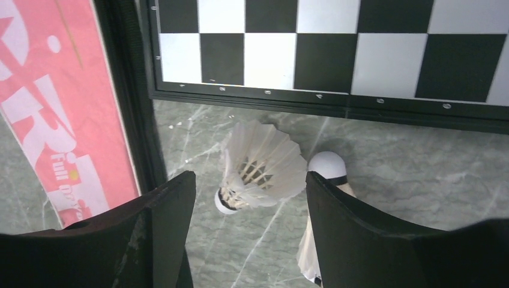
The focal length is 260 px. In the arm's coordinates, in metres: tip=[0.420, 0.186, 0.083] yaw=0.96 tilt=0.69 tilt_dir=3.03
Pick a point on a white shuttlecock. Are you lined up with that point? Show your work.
White shuttlecock: at (264, 164)
Where the gripper would land if lowered straight down: (279, 147)
Gap right in the picture ~ -0.008 m
Gap up in the picture ~ -0.010 m
Picture right, in the arm's axes = (cos(yaw), sin(yaw)) = (cos(0.96), sin(0.96)) = (0.574, 0.819)
Picture up, in the arm's axes = (-sin(yaw), cos(yaw)) = (-0.819, 0.574)
Move = gap right * picture right + gap up * picture up = -0.008 * (0.574, 0.819) + (-0.010) * (-0.819, 0.574) = (0.004, -0.012) m
New position = tip + move = (0.420, 0.186) + (0.004, -0.012) = (0.424, 0.174) m
Distance to move = sqrt(0.004**2 + (-0.012)**2) = 0.013 m
Lined up (within 0.02 m)? 0.013 < 0.02, so yes
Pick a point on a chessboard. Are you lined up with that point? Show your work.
Chessboard: at (336, 52)
Where the gripper would land if lowered straight down: (279, 147)
Gap right in the picture ~ 0.038 m
Gap up in the picture ~ 0.067 m
Picture right, in the arm's axes = (cos(yaw), sin(yaw)) = (cos(0.96), sin(0.96)) = (0.574, 0.819)
Picture up, in the arm's axes = (-sin(yaw), cos(yaw)) = (-0.819, 0.574)
Move = gap right * picture right + gap up * picture up = 0.038 * (0.574, 0.819) + 0.067 * (-0.819, 0.574) = (-0.033, 0.070) m
New position = tip + move = (0.420, 0.186) + (-0.033, 0.070) = (0.387, 0.256) m
Distance to move = sqrt((-0.033)**2 + 0.070**2) = 0.077 m
Lined up (within 0.02 m)? 0.077 >= 0.02, so no
